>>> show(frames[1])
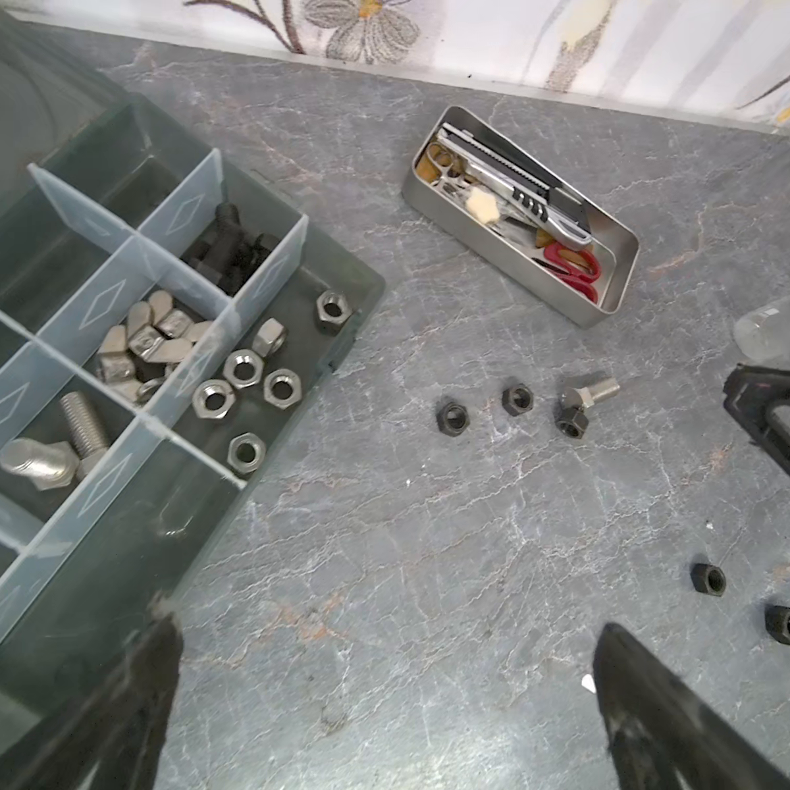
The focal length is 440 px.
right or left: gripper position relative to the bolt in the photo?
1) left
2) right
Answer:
1) left
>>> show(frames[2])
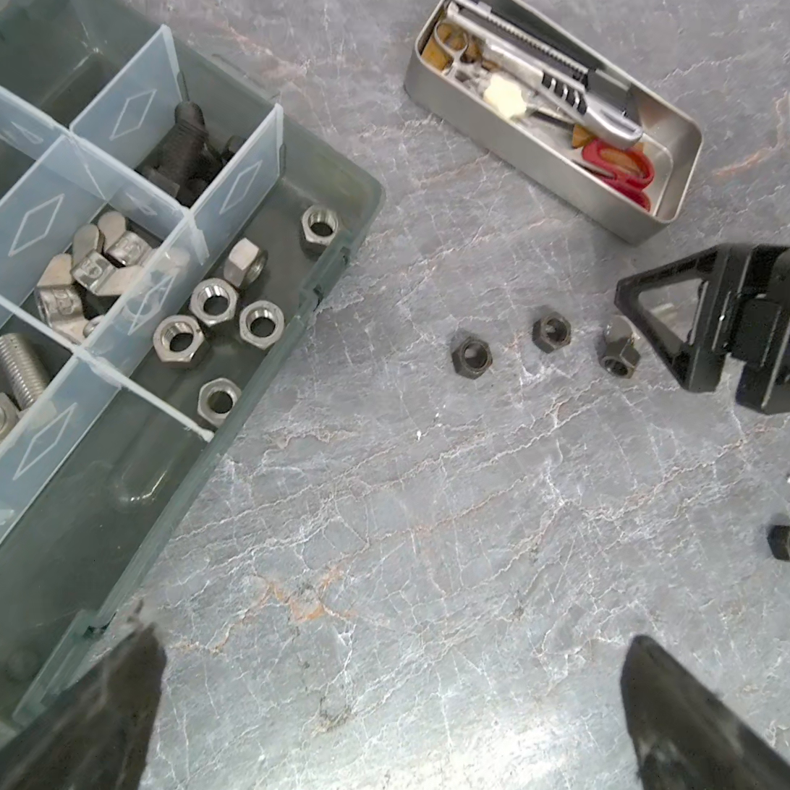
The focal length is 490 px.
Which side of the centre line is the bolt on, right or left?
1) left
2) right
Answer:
1) left
